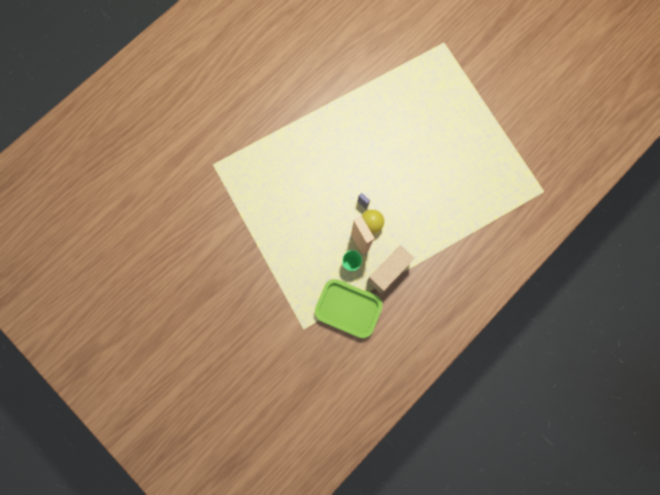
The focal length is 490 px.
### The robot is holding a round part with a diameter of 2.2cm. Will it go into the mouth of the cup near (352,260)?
Yes.

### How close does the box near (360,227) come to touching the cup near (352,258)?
1.1cm.

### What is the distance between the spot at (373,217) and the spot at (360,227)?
10.4cm.

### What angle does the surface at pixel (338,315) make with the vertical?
90°.

